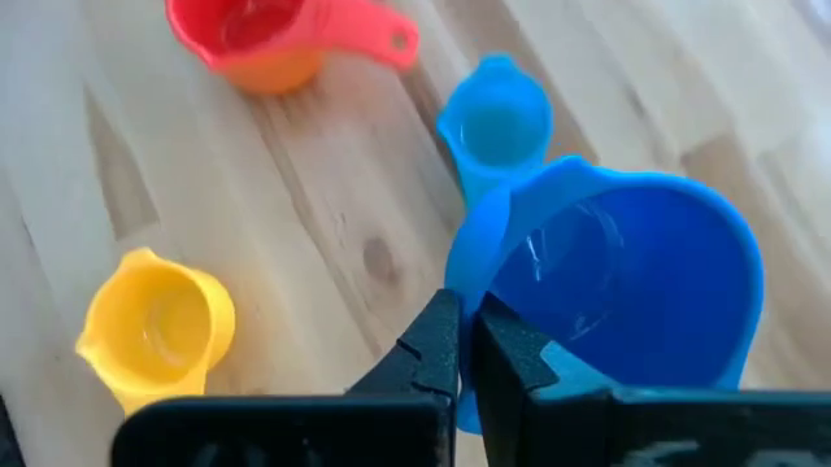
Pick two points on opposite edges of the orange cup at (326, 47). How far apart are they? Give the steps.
Real size ~ 12.5 cm
Edges: (187, 47), (417, 47)
Size in the image = 417 - 187 = 230 px
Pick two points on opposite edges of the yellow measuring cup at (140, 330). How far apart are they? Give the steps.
Real size ~ 7.6 cm
Edges: (91, 303), (210, 368)
Size in the image = sqrt((210 - 91)**2 + (368 - 303)**2) = 136 px
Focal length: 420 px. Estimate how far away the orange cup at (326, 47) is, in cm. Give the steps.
Distance from the camera = focal length * real size / size in the image = 420 * 12.5 / 230 = 22.8 cm
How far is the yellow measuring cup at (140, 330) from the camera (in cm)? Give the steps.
Distance from the camera = focal length * real size / size in the image = 420 * 7.6 / 136 = 23.5 cm
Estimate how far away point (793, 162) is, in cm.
26.1
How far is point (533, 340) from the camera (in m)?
0.07
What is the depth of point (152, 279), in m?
0.24
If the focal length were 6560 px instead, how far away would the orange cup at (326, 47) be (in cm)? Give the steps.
Distance from the camera = focal length * real size / size in the image = 6560 * 12.5 / 230 = 356.5 cm
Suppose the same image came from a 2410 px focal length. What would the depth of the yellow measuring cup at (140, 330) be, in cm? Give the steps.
Distance from the camera = focal length * real size / size in the image = 2410 * 7.6 / 136 = 134.7 cm
